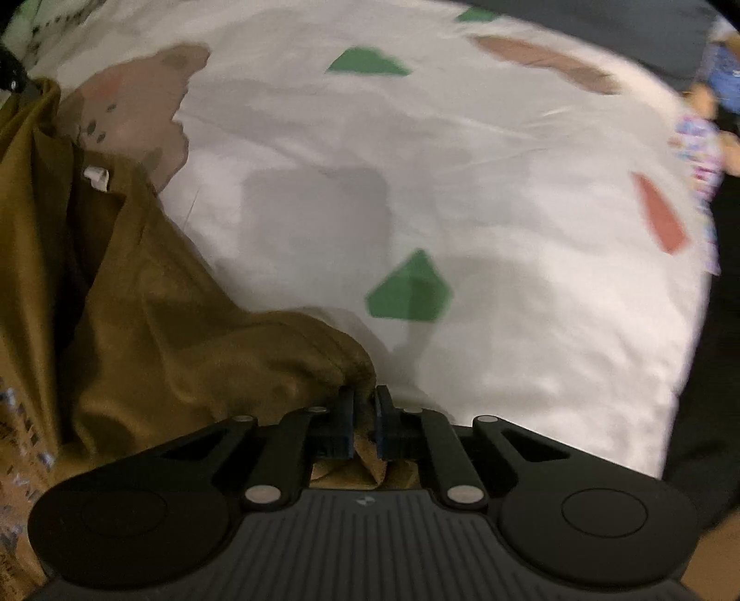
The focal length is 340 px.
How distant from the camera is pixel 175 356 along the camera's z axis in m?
0.142

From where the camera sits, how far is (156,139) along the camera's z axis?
200mm

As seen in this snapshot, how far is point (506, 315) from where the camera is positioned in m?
0.216

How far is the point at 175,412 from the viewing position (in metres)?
0.145

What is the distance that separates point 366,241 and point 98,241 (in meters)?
0.170

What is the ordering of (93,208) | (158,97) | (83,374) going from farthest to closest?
(158,97)
(93,208)
(83,374)

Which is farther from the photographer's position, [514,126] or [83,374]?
[514,126]

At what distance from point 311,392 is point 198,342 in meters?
0.058

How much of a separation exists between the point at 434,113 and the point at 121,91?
11.56 inches

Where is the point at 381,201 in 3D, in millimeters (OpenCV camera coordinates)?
(10, -72, 217)

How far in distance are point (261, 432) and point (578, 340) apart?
0.229m

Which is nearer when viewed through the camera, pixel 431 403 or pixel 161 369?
pixel 161 369

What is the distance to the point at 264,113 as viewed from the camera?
0.707 ft

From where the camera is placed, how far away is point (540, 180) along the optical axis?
228 mm

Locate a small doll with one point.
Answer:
(702, 139)

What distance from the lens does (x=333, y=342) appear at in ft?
0.495

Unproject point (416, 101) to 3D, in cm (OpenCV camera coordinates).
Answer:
(4.1, -17.3, 24.3)

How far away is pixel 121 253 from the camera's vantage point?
15.4 cm
